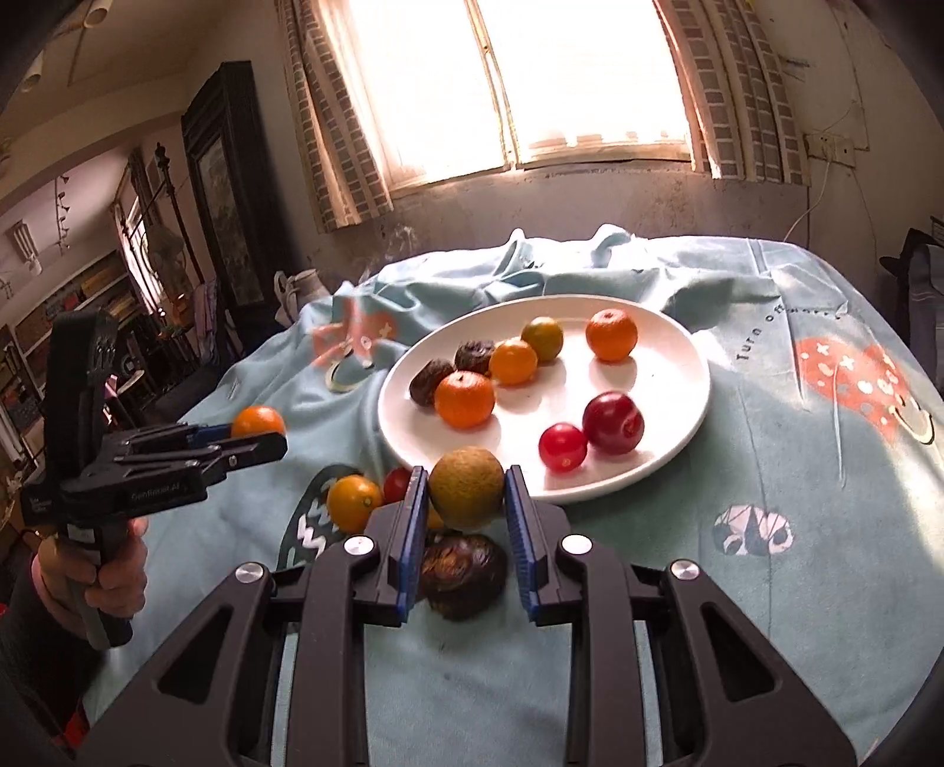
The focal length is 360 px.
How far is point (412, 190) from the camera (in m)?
1.125
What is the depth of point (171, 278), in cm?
186.1
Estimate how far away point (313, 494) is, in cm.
25.8
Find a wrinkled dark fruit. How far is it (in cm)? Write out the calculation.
Position in the image: (434, 371)
Edges: (416, 402), (444, 359)
Apparent size = sqrt((444 - 416)**2 + (402 - 359)**2) = 51 px
Physical size ~ 4.0 cm
Distance = focal length * physical size / apparent size = 360 * 4.0 / 51 = 28.2 cm
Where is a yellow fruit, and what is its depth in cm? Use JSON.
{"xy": [355, 496], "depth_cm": 20.5}
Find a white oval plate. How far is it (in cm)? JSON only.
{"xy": [666, 379], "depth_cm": 25.3}
